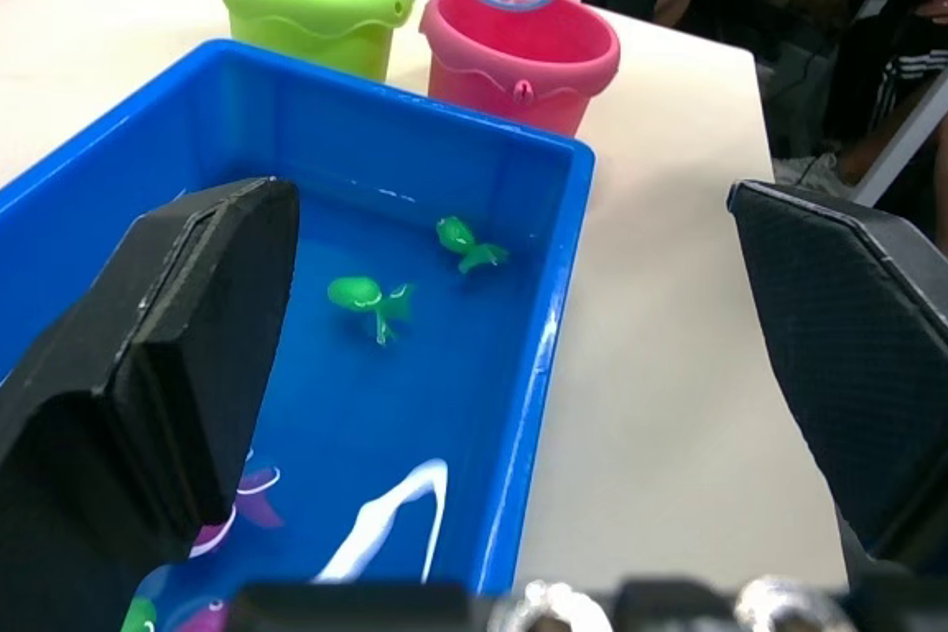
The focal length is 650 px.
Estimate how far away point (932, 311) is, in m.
0.06
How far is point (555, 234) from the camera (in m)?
0.25
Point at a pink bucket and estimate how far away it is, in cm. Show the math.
Position in the image: (529, 68)
Endpoints: (421, 26), (612, 80)
Apparent size = sqrt((612 - 421)^2 + (80 - 26)^2) = 198 px
Physical size: about 10.6 cm
Distance from the camera = focal length * physical size / apparent size = 650 * 10.6 / 198 = 34.8 cm
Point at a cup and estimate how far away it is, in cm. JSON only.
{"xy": [346, 18], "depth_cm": 33.8}
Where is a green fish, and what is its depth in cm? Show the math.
Position in the image: (349, 293)
Endpoints: (352, 276), (402, 320)
Apparent size = sqrt((402 - 352)^2 + (320 - 276)^2) = 67 px
Physical size: about 2.9 cm
Distance from the camera = focal length * physical size / apparent size = 650 * 2.9 / 67 = 28.1 cm
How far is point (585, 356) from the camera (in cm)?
30.4
